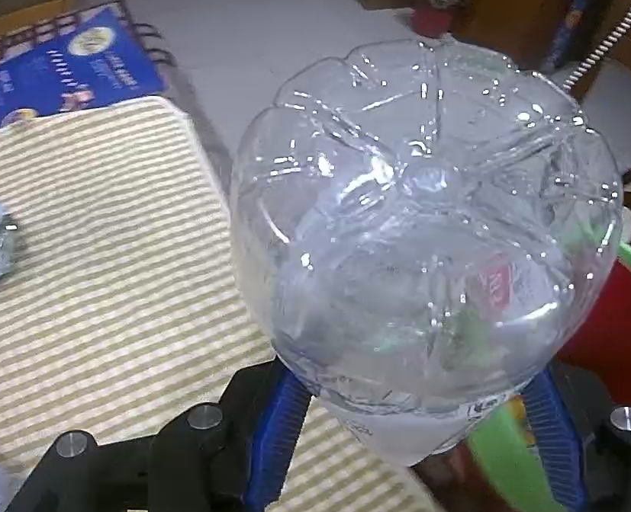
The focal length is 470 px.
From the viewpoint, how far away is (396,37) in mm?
2100

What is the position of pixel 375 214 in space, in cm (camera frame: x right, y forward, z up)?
(1.0, 7.6, 0.7)

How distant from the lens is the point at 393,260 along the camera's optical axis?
0.072 meters

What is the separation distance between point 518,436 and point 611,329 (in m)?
0.219

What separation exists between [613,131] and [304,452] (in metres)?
2.295

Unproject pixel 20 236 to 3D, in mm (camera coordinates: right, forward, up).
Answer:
(-240, 323, 9)

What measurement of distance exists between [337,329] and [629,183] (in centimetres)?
57.2

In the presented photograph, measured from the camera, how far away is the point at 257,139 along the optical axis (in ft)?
0.287

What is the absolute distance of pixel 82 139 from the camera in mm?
384

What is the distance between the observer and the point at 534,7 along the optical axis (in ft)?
5.846

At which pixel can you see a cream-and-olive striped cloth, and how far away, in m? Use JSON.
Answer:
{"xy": [112, 310], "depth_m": 0.303}

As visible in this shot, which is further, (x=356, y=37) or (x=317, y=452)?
(x=356, y=37)

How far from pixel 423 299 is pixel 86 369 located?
0.901ft

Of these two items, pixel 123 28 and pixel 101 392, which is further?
pixel 123 28

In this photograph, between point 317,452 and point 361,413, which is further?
point 317,452

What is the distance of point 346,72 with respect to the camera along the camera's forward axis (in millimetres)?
90

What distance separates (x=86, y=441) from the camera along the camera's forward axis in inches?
2.97

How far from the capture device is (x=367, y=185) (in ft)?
0.257
